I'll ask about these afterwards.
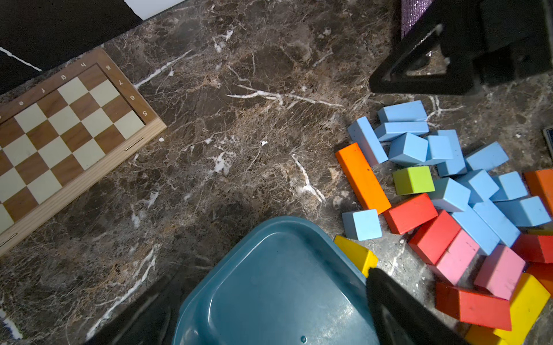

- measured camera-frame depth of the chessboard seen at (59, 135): 219 mm
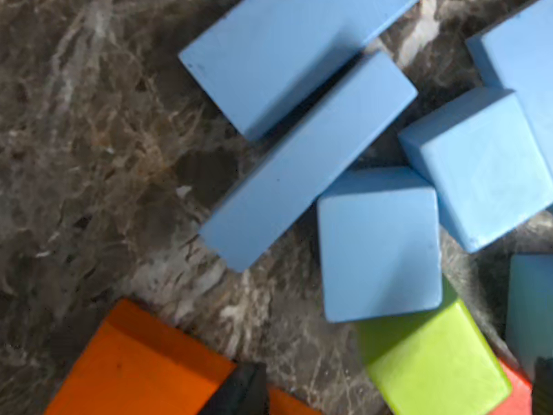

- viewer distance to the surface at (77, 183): 148 mm
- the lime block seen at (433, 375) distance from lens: 124 mm
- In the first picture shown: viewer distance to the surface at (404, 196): 264 mm
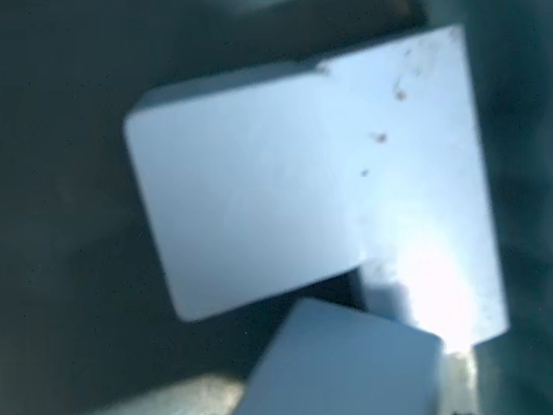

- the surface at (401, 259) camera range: 98 mm
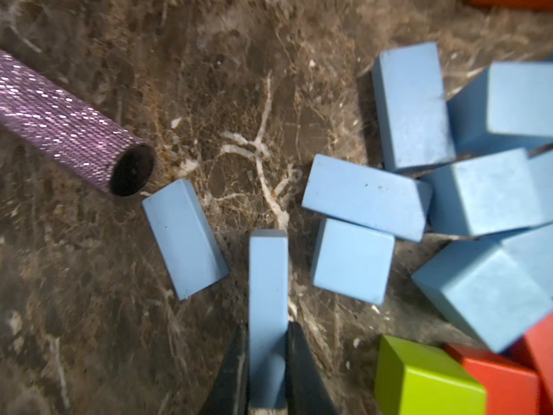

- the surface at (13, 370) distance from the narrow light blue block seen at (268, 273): 212 mm
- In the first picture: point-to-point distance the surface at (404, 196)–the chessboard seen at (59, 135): 428 mm
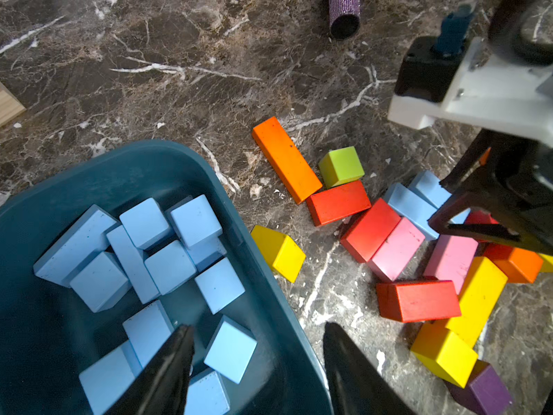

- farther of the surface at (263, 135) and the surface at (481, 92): the surface at (263, 135)
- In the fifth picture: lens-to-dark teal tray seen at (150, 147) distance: 165 mm
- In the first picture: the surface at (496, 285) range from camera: 230 mm
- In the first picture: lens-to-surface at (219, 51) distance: 294 mm
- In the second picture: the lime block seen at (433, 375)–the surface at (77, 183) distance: 109 mm
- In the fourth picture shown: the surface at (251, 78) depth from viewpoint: 150 mm
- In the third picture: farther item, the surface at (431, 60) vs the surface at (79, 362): the surface at (79, 362)
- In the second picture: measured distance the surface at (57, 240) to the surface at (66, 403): 39 mm
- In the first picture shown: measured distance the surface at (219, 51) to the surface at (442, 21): 264 mm
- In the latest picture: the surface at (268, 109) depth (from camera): 270 mm
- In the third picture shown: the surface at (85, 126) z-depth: 101 mm
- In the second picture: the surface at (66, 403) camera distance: 147 mm
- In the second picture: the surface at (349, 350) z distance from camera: 156 mm
